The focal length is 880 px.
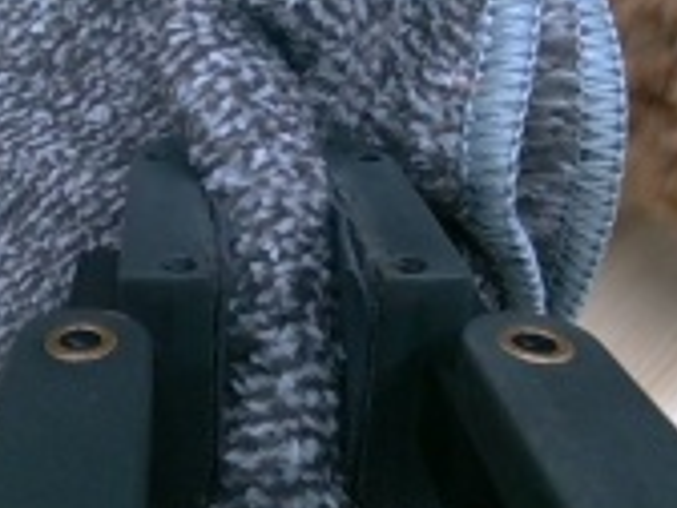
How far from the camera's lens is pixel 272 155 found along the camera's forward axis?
0.089m

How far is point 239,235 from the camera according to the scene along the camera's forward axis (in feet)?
0.284

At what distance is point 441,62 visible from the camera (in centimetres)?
9.9

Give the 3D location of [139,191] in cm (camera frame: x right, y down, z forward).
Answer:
(-2.0, -0.6, 8.6)

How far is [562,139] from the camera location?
10.8cm

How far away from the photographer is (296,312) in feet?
0.281

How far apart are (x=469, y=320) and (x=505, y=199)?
2.5 cm

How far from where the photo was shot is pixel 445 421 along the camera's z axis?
0.078m

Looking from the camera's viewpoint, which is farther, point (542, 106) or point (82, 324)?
point (542, 106)

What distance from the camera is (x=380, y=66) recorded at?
98mm

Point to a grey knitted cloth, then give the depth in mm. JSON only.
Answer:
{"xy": [247, 82], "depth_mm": 90}

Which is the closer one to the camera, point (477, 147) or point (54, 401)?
point (54, 401)

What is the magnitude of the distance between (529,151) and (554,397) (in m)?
0.045

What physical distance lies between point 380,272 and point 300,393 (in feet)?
0.047

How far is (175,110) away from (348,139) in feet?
0.065

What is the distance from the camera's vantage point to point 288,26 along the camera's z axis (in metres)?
0.092

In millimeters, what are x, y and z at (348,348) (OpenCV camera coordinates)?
(1, 9, 85)

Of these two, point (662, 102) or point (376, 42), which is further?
point (662, 102)
